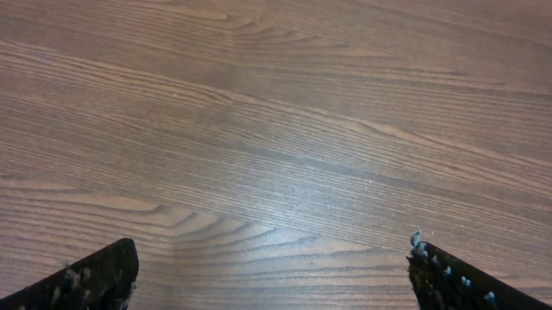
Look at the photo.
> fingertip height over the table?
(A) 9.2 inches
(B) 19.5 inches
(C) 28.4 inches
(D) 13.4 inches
A
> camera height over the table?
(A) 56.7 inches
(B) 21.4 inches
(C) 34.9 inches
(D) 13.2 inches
D
